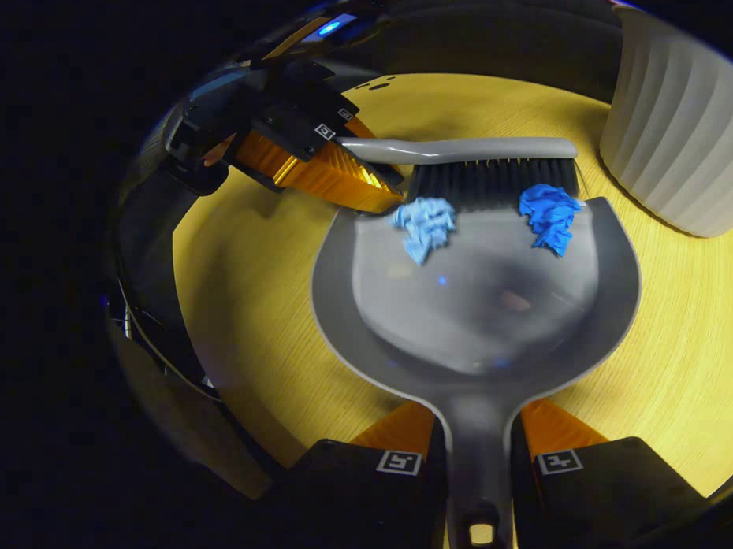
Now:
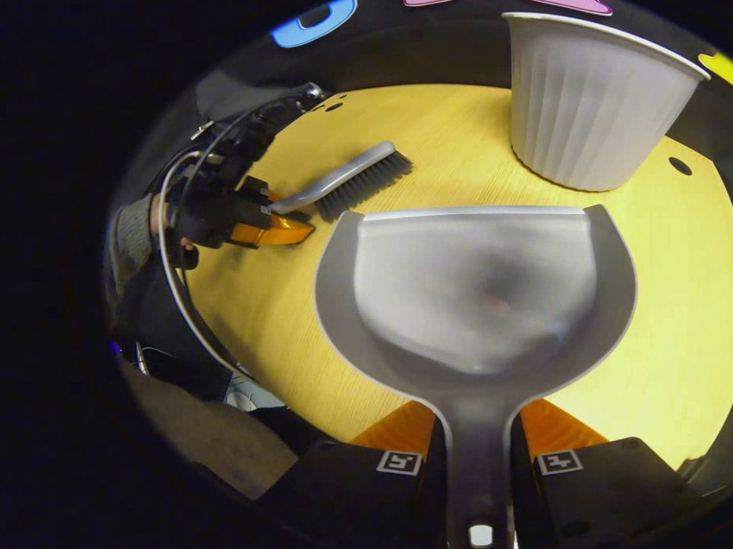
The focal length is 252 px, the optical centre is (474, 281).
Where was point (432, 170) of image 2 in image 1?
hidden
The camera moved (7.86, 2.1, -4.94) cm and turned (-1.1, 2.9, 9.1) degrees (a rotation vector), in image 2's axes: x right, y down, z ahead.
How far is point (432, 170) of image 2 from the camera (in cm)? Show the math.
Same point in image 1: hidden, so can't triangulate
Depth ≈ 29.4 cm
